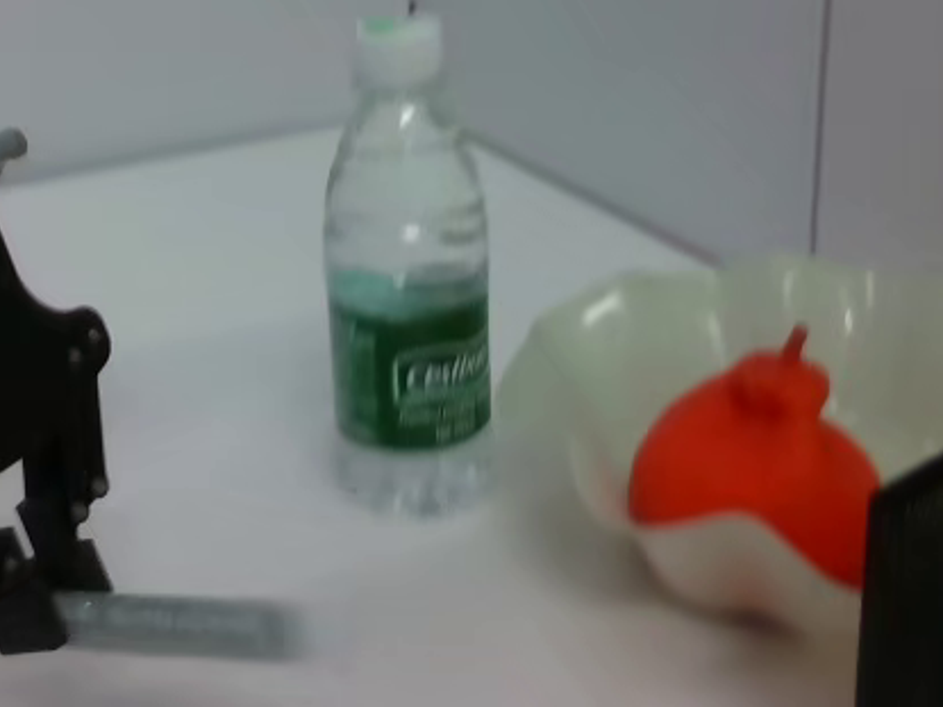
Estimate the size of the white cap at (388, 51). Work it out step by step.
Physical span ≈ 2.8 cm
Edge pixels: (357, 51), (441, 51)
Span in pixels = 441 − 357 = 84 px
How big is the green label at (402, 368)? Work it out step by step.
Physical span ≈ 5.5 cm
Edge pixels: (335, 368), (487, 368)
Span in pixels = 487 − 335 = 152 px
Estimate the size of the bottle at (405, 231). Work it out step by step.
Physical span ≈ 18.1 cm
Edge pixels: (402, 21), (411, 515)
Span in pixels = √((411 − 402)² + (515 − 21)²) = 494 px
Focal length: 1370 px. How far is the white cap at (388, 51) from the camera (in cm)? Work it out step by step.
Depth = focal length × physical span / span in pixels = 1370 × 2.8 / 84 = 45.7 cm
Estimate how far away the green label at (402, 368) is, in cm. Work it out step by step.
Depth = focal length × physical span / span in pixels = 1370 × 5.5 / 152 = 49.6 cm
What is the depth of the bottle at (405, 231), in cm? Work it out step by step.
Depth = focal length × physical span / span in pixels = 1370 × 18.1 / 494 = 50.2 cm
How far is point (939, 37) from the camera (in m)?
0.55
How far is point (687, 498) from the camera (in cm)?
44.0
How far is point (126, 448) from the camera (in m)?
0.56
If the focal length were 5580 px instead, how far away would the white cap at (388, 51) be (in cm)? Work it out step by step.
Depth = focal length × physical span / span in pixels = 5580 × 2.8 / 84 = 186.0 cm
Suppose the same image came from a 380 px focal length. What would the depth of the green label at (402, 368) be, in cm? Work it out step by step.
Depth = focal length × physical span / span in pixels = 380 × 5.5 / 152 = 13.8 cm
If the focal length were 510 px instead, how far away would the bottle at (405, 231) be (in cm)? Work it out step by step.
Depth = focal length × physical span / span in pixels = 510 × 18.1 / 494 = 18.7 cm
